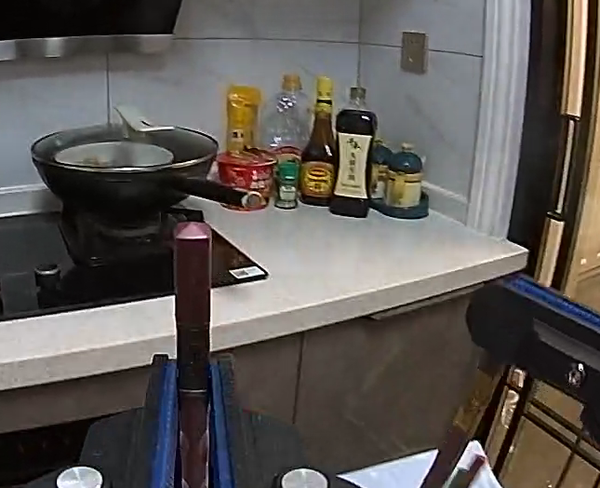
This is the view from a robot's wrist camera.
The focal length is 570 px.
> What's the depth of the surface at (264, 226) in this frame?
About 112.2cm
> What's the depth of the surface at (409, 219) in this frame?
About 123.8cm
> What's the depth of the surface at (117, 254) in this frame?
About 91.6cm
